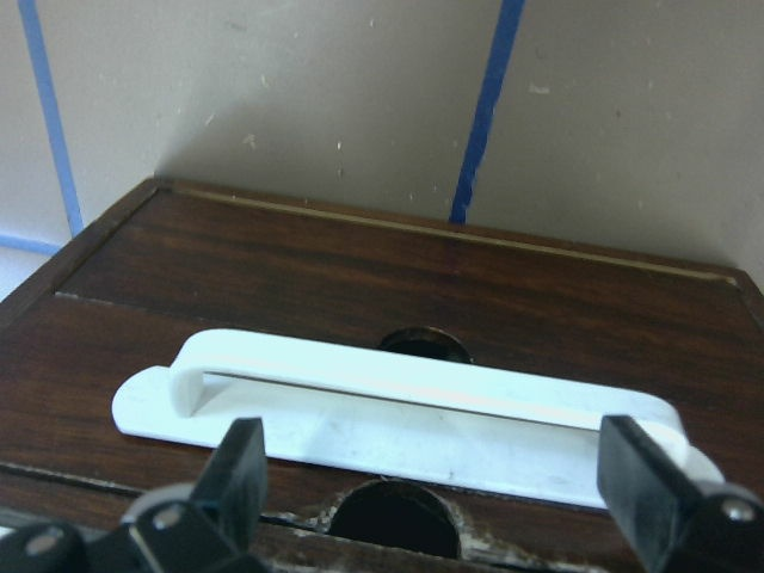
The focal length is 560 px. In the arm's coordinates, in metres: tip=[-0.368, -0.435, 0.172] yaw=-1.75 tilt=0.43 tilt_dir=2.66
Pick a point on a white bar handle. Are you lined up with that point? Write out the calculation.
White bar handle: at (418, 384)
Where the gripper would land: (436, 382)
Gap right in the picture ≈ -0.005 m
Gap up in the picture ≈ -0.001 m
Picture right, in the arm's axes = (cos(yaw), sin(yaw)) = (cos(-1.75), sin(-1.75)) = (-0.178, -0.984)
Picture up, in the arm's axes = (-sin(yaw), cos(yaw)) = (0.984, -0.178)
Move = gap right * picture right + gap up * picture up = -0.005 * (-0.178, -0.984) + (-0.001) * (0.984, -0.178) = (0.000, 0.005) m
Target = tip + move = (-0.368, -0.435) + (0.000, 0.005) = (-0.368, -0.430) m
Length of the move = sqrt(0.000^2 + 0.005^2) = 0.005 m
Lined up (within 0.02 m)? 0.005 < 0.02, so yes
